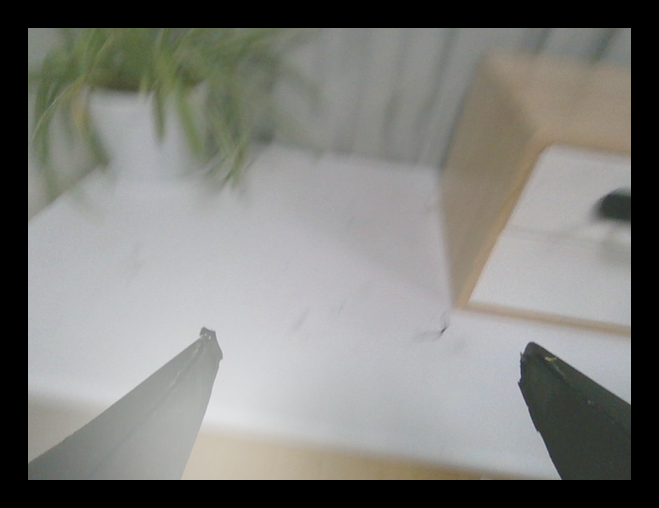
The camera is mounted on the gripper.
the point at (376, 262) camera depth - 19in
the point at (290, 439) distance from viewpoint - 12in
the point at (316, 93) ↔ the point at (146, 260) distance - 15in
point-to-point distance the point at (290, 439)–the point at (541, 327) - 11in
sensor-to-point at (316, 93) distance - 24in
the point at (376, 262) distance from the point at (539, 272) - 7in
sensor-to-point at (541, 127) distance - 11in
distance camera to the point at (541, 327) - 16in
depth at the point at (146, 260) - 17in
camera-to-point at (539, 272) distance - 14in
